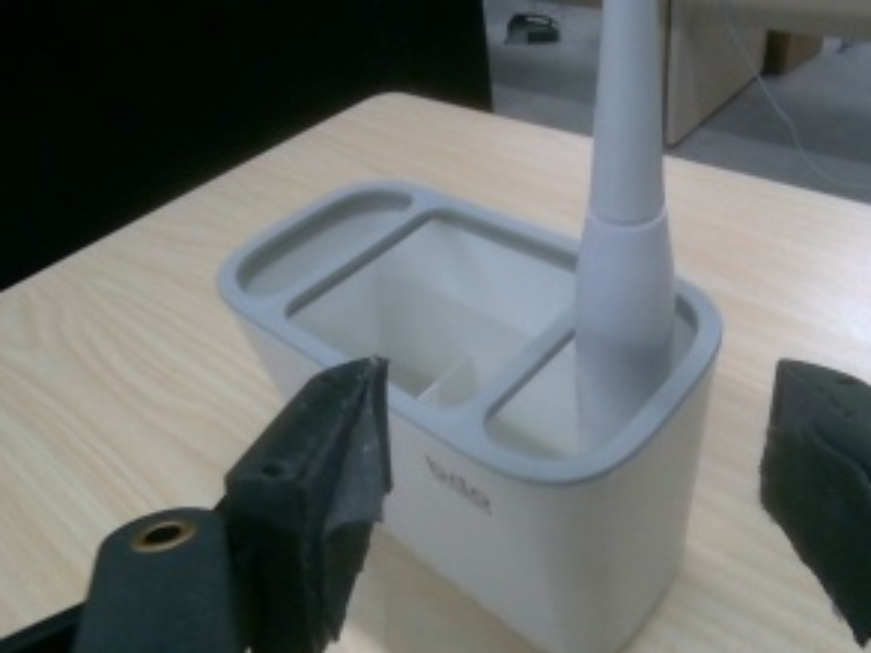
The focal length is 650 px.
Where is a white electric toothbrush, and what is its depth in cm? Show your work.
Position in the image: (627, 251)
Edges: (586, 223), (666, 223)
Span in the image = 666 - 586 = 80 px
Actual span ≈ 1.6 cm
Depth = focal length × actual span / span in the image = 650 × 1.6 / 80 = 13.0 cm
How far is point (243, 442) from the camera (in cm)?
30.4
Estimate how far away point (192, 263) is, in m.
0.418
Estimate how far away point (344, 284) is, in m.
0.204
